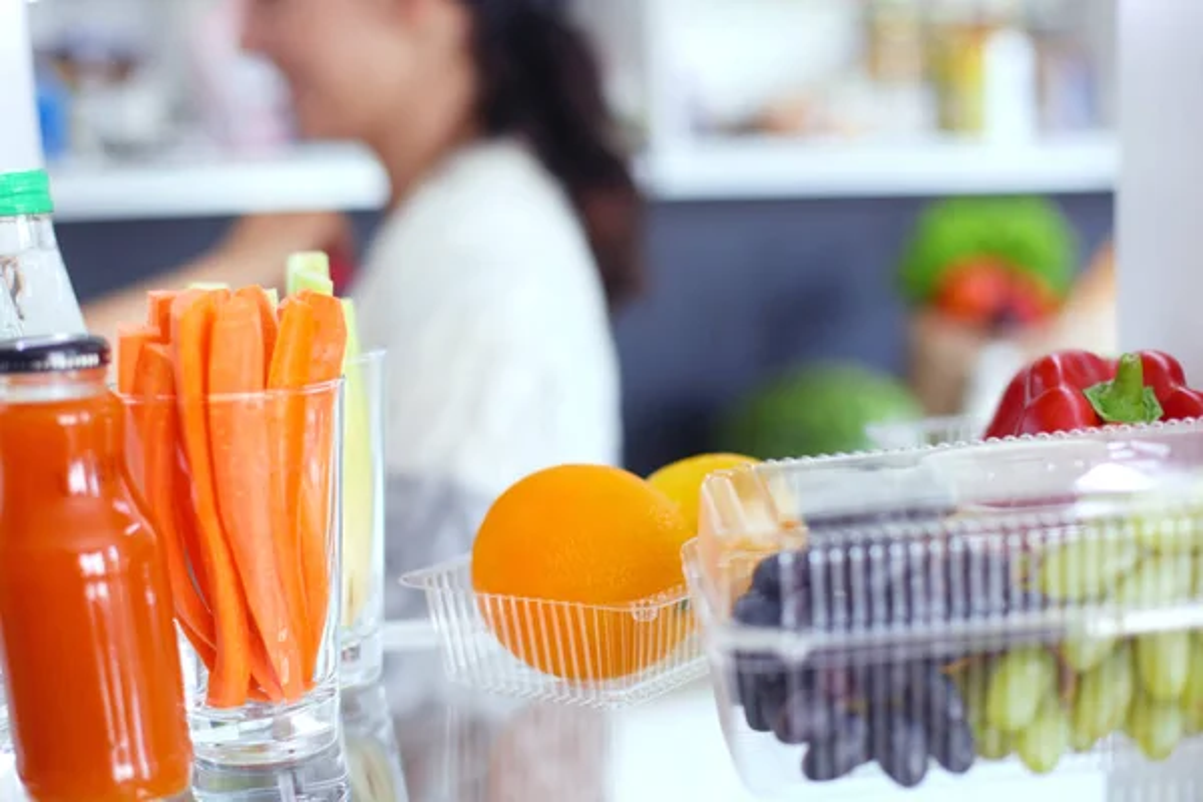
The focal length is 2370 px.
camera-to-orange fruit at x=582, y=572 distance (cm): 88.4
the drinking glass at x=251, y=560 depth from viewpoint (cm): 81.4
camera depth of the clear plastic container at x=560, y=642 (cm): 89.4
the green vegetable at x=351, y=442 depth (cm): 92.1
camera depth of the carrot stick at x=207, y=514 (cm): 81.1
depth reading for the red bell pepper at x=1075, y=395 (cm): 90.0
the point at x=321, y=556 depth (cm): 83.6
